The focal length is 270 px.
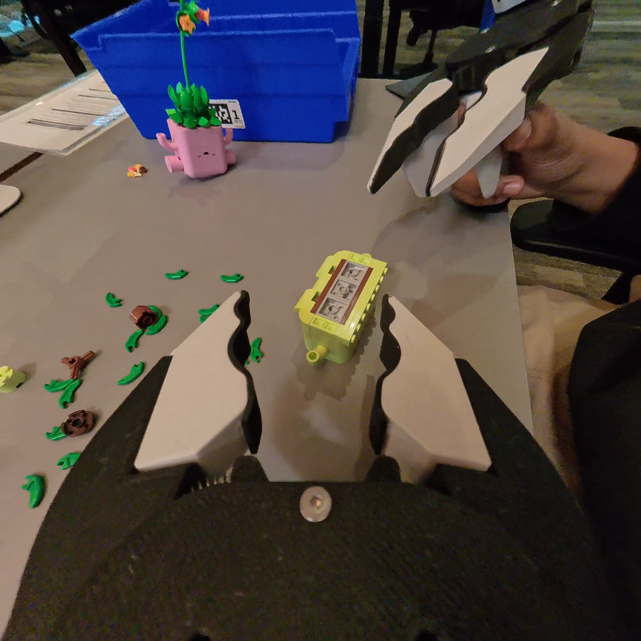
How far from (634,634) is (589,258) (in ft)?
0.925

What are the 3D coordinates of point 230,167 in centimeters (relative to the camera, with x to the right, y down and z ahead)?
(-10.9, -18.5, 32.5)

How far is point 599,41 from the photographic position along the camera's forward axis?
2356 mm

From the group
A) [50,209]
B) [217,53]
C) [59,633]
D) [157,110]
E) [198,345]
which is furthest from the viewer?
[157,110]

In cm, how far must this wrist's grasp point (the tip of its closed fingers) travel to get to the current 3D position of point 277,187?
20.5

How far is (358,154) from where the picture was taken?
0.328 meters

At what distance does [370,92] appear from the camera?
41.8 centimetres

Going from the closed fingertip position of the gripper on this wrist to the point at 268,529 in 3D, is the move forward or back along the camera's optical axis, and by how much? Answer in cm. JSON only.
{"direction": "back", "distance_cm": 10.6}

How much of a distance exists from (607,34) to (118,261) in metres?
4.375

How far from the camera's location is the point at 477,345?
18.8 centimetres

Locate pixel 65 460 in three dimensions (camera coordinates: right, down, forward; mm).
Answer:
(-150, 82, 158)

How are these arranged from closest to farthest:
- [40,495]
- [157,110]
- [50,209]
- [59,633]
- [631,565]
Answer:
1. [59,633]
2. [631,565]
3. [40,495]
4. [50,209]
5. [157,110]

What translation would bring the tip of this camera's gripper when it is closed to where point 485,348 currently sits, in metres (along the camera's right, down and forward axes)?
(0.114, 0.034, 0.034)

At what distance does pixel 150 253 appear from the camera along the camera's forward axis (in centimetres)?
25.3

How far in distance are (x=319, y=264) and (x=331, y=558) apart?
0.694 ft

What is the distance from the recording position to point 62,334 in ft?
0.686

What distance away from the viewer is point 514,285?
0.699 ft

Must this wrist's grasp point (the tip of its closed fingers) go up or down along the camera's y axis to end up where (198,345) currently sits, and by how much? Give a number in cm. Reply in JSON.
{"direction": "down", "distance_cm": 2.3}

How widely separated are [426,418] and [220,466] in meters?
0.053

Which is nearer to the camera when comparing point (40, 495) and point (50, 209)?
point (40, 495)

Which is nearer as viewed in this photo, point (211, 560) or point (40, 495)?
point (211, 560)

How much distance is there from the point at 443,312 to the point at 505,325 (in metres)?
0.043

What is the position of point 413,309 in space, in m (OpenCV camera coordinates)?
(0.071, -0.008, 0.206)

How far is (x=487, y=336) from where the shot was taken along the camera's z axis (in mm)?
192

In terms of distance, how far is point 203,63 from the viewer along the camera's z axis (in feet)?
0.938

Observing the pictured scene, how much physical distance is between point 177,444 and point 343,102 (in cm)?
36.5

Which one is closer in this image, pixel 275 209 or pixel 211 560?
pixel 211 560
